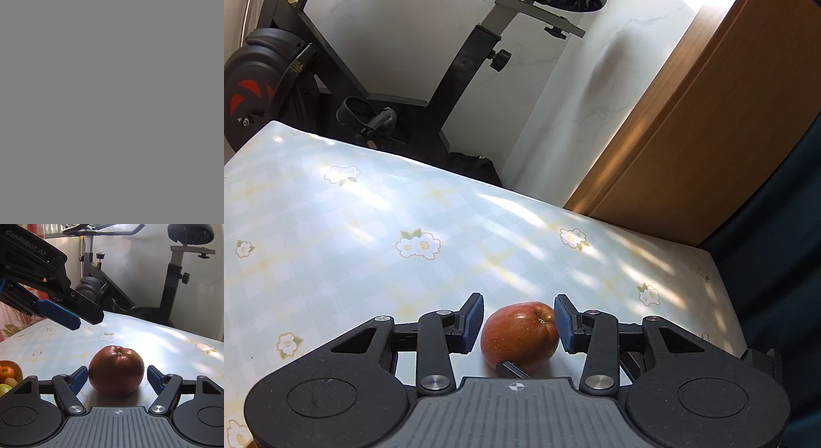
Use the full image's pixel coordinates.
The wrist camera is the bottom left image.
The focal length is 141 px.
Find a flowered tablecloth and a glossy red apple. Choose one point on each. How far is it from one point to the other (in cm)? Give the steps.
Flowered tablecloth: pixel (190, 354), depth ≈ 22.0 cm
Glossy red apple: pixel (116, 370), depth ≈ 14.0 cm
Difference across the image ≈ 12.6 cm
Depth difference = 22.0 - 14.0 = 8.0 cm
Straight-line distance = √(difference across the image² + depth difference²) = √(12.6² + 8.0²) = 14.9 cm
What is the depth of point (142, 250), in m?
0.882
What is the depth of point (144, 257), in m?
0.901
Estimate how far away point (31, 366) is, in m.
0.228
